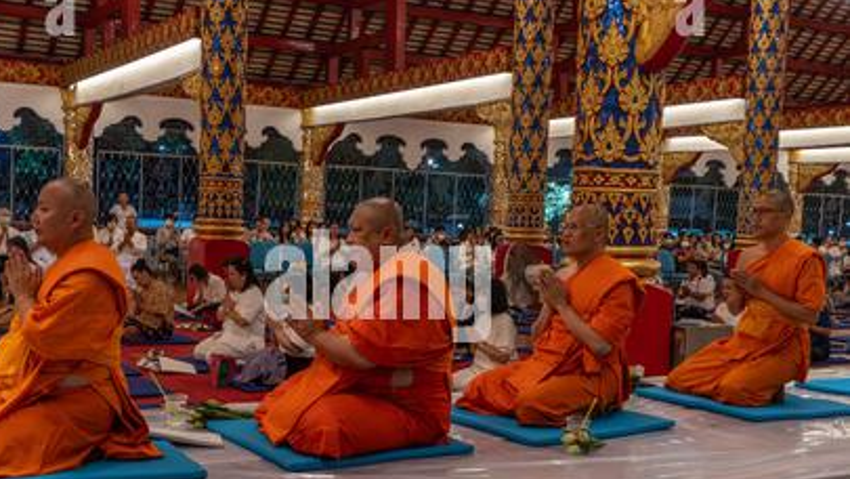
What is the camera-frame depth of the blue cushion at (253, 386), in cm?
746.9
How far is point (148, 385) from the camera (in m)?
7.125
